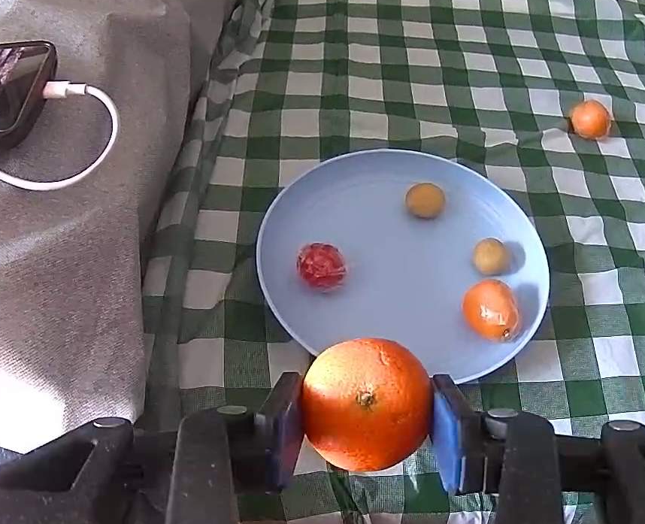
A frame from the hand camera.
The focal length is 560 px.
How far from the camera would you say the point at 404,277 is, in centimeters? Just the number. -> 38.2
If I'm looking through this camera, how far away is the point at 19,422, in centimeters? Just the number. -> 21.8
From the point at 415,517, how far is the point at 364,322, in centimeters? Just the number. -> 12.9
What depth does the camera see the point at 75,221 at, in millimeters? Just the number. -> 253
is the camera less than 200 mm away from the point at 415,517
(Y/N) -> N
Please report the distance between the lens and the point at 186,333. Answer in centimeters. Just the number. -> 34.1
